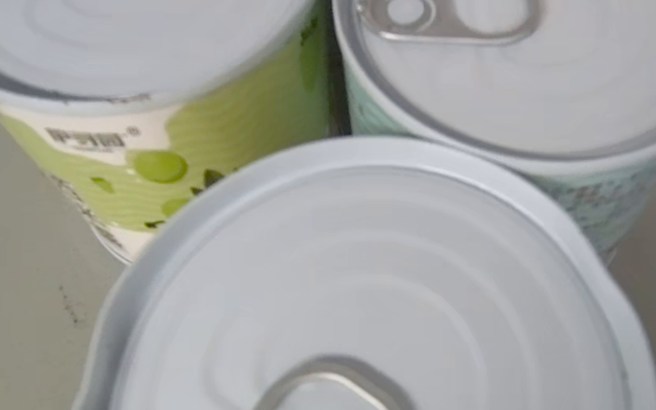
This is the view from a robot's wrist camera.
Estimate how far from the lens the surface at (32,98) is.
10.0 centimeters
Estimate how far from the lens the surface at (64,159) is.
11.3 centimeters
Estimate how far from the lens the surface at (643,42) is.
9.4 centimeters
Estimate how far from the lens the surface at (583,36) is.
9.7 centimeters
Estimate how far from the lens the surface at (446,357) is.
7.0 centimeters
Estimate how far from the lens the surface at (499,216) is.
8.0 centimeters
